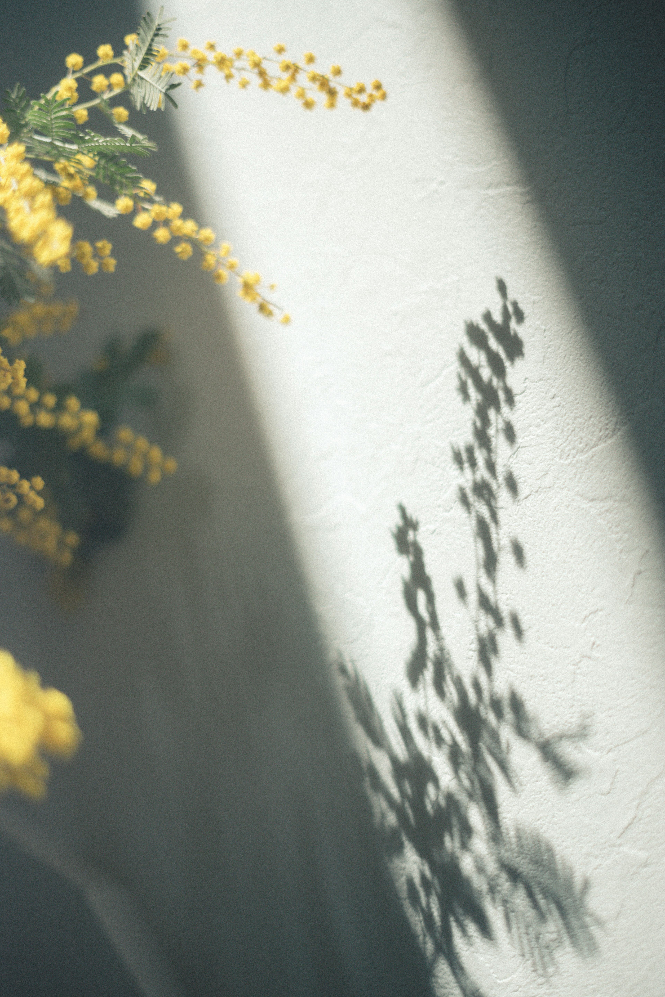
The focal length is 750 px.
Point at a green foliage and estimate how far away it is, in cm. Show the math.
Position in the image: (146, 66)
Edge pixels: (143, 113), (150, 13)
Apparent size = √((150 - 143)² + (113 - 13)²) = 100 px
True size ≈ 3.6 cm
Distance = focal length · true size / apparent size = 750 · 3.6 / 100 = 27.0 cm
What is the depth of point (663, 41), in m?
0.35
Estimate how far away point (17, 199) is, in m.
0.24
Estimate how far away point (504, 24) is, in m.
0.38
